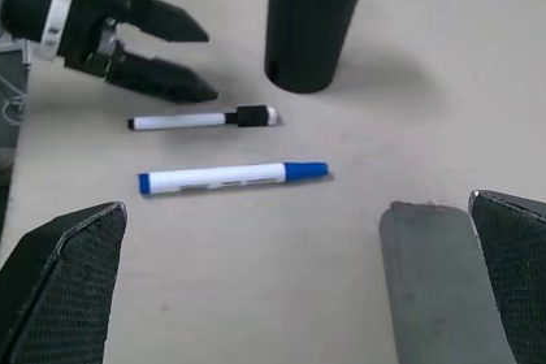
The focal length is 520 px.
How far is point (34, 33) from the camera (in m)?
0.339
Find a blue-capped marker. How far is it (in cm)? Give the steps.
Position in the image: (156, 182)
Edges: (139, 184), (328, 170)
Size in pixels = √((328 - 139)² + (184 - 170)²) = 190 px
Actual size ≈ 12.6 cm
Depth = focal length × actual size / size in pixels = 520 × 12.6 / 190 = 34.5 cm
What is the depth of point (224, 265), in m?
0.297
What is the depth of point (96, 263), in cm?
8.6
